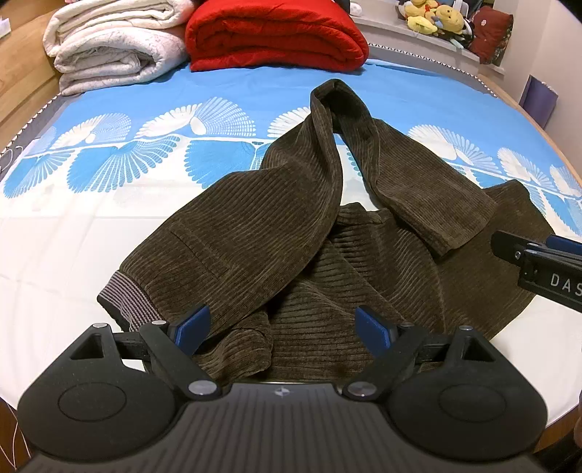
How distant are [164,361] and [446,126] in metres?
0.80

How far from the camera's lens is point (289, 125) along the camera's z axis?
1.738 ft

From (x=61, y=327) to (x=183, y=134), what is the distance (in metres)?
0.43

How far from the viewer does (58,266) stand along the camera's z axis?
314 mm

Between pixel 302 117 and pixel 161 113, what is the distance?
0.34 metres

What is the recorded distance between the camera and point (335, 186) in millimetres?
330

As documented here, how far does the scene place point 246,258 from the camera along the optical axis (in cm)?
28.6

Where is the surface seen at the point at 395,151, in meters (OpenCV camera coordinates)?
(0.213, -0.176, 0.469)

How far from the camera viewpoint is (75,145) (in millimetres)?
497

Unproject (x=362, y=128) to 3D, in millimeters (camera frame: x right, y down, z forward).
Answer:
(142, -209, 449)

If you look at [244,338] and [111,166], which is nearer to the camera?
[244,338]

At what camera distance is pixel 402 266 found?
317 millimetres

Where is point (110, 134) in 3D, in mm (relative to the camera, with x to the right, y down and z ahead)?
(-414, -259, 513)

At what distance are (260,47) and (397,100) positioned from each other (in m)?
0.44

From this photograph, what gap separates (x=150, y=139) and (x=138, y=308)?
1.344 ft

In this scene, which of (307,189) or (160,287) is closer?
(160,287)

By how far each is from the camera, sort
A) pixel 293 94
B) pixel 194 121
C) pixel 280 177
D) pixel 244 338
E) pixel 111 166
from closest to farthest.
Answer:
pixel 244 338 → pixel 280 177 → pixel 111 166 → pixel 194 121 → pixel 293 94

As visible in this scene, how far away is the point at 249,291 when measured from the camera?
0.829 ft

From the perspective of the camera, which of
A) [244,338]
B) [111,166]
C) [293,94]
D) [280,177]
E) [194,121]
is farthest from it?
[293,94]

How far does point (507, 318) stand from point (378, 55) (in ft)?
3.73

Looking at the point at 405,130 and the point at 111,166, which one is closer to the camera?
the point at 111,166

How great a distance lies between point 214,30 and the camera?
0.59 m

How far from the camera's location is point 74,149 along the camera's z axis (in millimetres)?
485
